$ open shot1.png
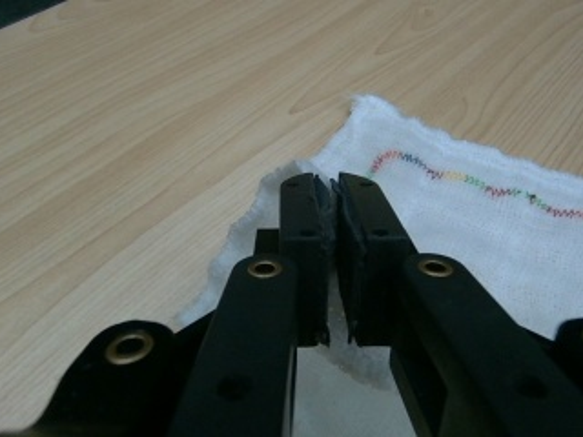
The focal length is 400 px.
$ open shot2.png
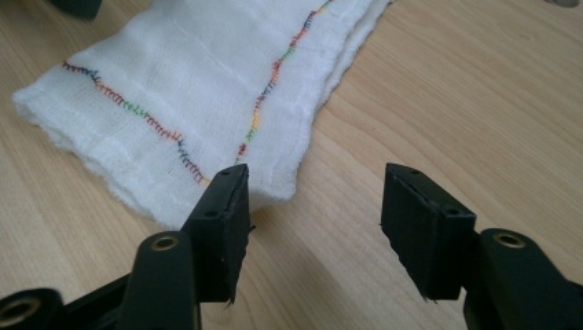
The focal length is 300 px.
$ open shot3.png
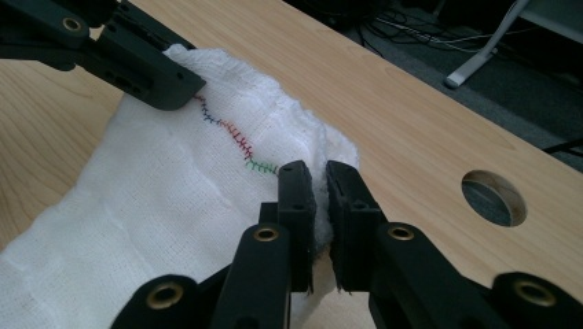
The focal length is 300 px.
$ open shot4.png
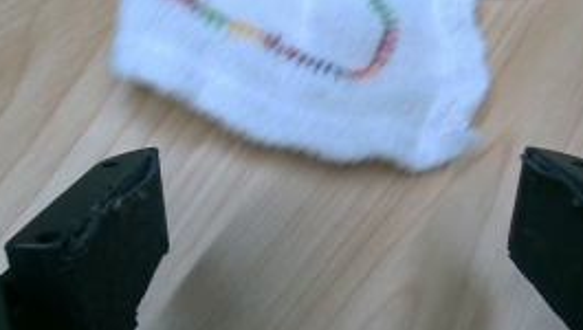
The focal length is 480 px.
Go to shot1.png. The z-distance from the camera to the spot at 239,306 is 6.5 centimetres.
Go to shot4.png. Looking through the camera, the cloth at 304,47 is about 14.0 centimetres away.
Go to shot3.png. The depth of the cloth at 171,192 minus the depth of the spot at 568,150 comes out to -83.3 centimetres.
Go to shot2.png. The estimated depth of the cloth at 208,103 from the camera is 16.1 centimetres.
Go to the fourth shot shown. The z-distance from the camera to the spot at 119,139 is 12.7 centimetres.
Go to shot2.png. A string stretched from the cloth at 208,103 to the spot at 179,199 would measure 6.3 centimetres.
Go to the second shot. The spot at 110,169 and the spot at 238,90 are 7.7 centimetres apart.
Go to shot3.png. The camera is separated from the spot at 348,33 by 156.0 centimetres.
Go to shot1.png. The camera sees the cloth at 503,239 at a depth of 18.1 centimetres.
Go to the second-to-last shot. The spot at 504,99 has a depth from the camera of 141.1 centimetres.
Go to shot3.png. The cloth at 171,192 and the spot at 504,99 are 170.5 centimetres apart.
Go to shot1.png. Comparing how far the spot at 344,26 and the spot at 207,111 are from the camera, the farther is the spot at 344,26.
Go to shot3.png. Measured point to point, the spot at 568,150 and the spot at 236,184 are 124.8 centimetres apart.
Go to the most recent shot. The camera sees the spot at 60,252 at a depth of 6.4 centimetres.
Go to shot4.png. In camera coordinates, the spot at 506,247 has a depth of 11.0 centimetres.
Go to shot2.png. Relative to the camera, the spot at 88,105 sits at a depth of 14.8 centimetres.
